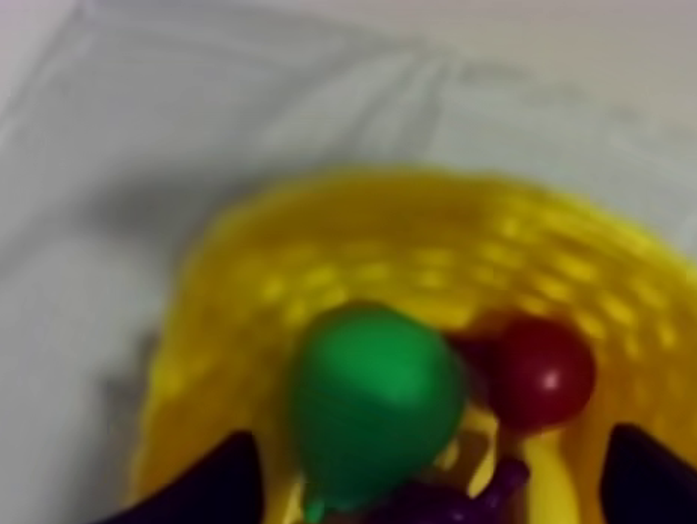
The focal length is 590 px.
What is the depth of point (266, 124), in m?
0.32
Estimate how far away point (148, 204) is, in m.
0.31
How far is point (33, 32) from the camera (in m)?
0.33
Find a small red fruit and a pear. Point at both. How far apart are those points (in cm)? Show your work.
Small red fruit: pixel (540, 373), depth ≈ 22.9 cm
Pear: pixel (371, 396), depth ≈ 20.6 cm
Difference across the image ≈ 6.6 cm
Depth difference = 22.9 - 20.6 = 2.3 cm
Straight-line distance = √(difference across the image² + depth difference²) = √(6.6² + 2.3²) = 7.0 cm
